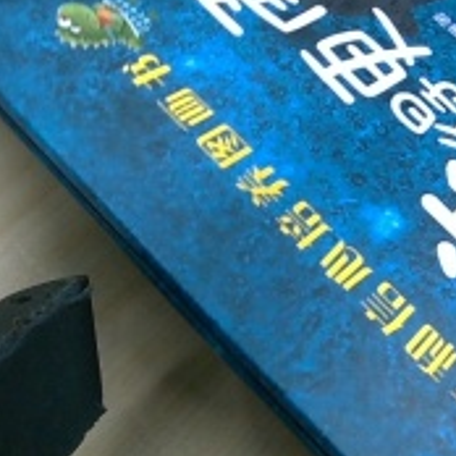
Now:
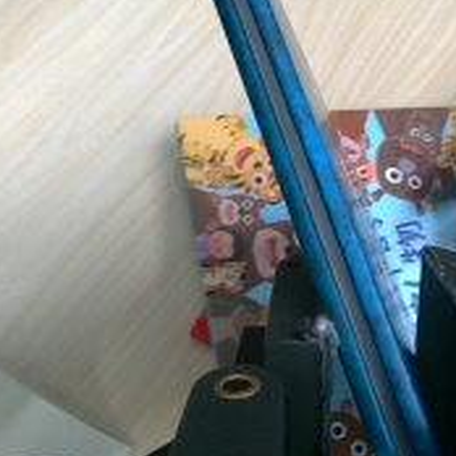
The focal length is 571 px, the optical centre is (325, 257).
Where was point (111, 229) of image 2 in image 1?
out of view
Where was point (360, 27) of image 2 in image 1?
out of view
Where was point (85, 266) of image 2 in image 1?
out of view
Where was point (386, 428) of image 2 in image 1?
moved
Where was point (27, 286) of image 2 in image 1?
out of view
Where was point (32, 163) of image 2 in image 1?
out of view
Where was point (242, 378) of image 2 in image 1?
on the gripper
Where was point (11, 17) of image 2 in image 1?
out of view
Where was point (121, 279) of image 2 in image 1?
out of view
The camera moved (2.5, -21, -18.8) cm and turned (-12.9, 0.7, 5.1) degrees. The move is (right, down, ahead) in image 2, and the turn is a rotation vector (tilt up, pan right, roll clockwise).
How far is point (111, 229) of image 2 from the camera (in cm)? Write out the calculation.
Same point in image 1: out of view, so can't triangulate
Estimated depth: about 35.5 cm
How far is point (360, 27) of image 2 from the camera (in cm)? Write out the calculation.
Same point in image 1: out of view, so can't triangulate
Estimated depth: about 46.1 cm
